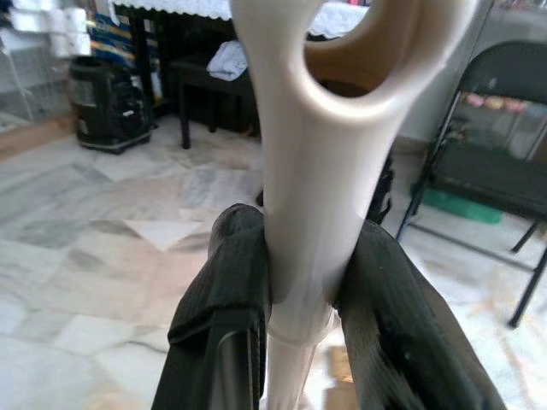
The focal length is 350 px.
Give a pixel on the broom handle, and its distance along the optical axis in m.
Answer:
[315, 213], 0.065 m

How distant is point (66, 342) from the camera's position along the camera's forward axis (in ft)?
2.844

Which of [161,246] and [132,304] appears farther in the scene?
[161,246]

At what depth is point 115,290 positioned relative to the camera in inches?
39.08

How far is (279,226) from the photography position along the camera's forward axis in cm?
7.1

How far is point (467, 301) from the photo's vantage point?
1079 millimetres

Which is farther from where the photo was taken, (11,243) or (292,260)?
(11,243)

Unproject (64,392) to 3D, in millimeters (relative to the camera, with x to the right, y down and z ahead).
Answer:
(-487, 442, 791)

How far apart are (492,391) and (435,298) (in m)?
0.017

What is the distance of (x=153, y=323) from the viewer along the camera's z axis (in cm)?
92.4

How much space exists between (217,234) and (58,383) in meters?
0.957

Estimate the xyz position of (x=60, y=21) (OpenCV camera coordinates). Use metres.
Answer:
(-0.925, -0.779, 1.478)

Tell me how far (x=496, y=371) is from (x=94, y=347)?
1050 millimetres

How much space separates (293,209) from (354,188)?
12 mm

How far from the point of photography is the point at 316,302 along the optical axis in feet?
0.282

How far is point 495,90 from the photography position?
3.446ft

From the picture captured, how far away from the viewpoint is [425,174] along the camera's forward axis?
40.82 inches
